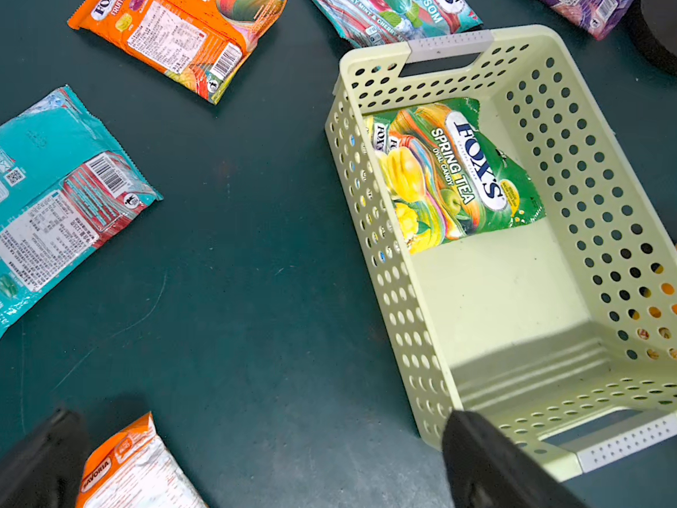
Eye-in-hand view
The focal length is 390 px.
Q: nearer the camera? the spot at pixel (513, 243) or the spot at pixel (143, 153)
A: The spot at pixel (143, 153), by the look of it.
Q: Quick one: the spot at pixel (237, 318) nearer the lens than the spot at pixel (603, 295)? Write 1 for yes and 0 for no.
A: 1
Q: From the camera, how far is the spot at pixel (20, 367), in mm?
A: Roughly 247 mm.
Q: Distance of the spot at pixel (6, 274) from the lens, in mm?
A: The camera is 237 mm from the spot at pixel (6, 274).
